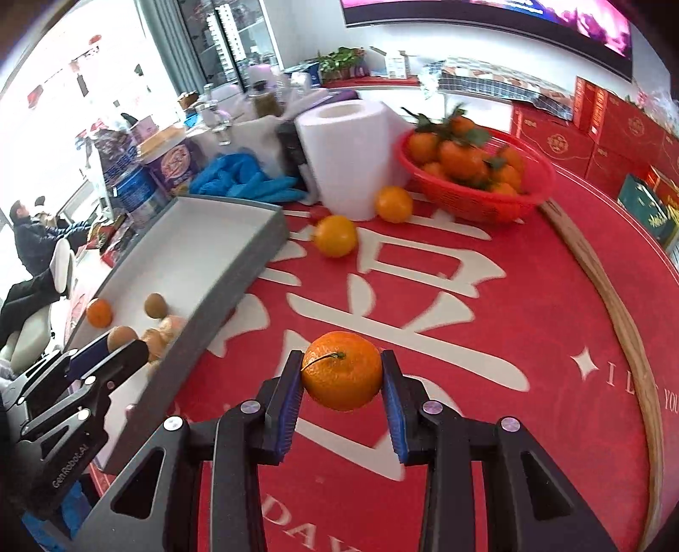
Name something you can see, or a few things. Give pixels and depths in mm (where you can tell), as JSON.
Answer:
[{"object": "tray", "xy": [238, 272], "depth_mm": 202}, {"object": "wooden stick", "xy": [611, 306]}, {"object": "white paper roll", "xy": [346, 157], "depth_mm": 198}]

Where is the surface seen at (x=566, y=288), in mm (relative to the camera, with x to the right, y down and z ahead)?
(189, -2, 161)

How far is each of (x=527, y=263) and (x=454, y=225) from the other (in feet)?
0.252

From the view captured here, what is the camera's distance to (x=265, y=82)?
0.202m

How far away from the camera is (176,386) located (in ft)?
0.555

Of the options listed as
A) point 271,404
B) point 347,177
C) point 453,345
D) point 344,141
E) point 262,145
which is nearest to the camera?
point 271,404

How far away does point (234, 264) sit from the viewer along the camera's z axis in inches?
7.68

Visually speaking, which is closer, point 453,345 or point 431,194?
point 453,345

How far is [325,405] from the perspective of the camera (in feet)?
0.332

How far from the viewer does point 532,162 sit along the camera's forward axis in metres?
0.208

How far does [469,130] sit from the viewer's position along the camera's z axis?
0.189 m

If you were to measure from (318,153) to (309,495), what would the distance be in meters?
0.252

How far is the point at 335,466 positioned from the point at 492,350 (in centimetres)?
12.4

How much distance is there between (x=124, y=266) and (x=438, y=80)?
1.505 m

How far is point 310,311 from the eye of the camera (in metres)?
0.196

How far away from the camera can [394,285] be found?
0.643 ft

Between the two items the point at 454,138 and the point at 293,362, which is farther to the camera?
the point at 454,138

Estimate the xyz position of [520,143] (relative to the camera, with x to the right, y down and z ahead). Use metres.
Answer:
(0.205, -0.169, 0.214)
